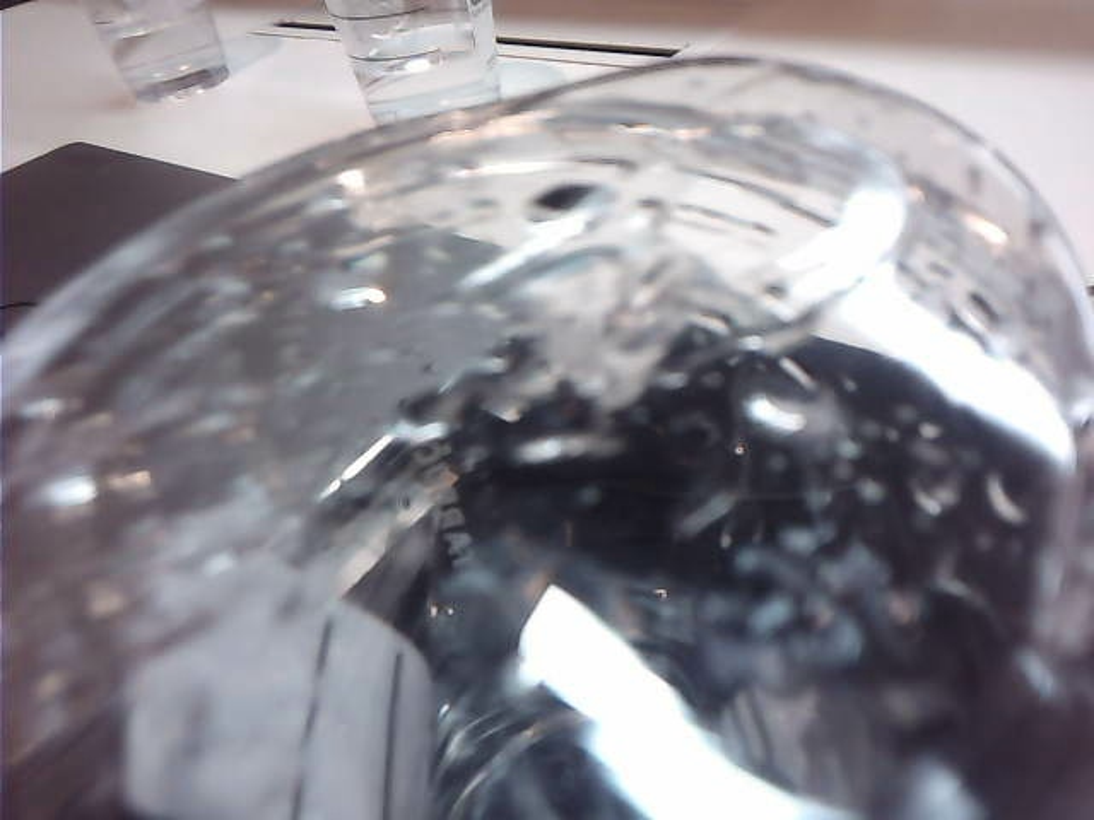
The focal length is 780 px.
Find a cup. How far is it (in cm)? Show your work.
Pixel: (423, 55)
Opposite edges: (351, 61), (494, 48)
Span in the image = √((494 − 351)² + (61 − 48)²) = 144 px
Real span ≈ 6.7 cm
Depth = focal length × real span / span in the image = 780 × 6.7 / 144 = 36.3 cm
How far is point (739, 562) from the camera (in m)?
0.167
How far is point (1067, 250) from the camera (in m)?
0.239
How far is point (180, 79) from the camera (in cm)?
50.4
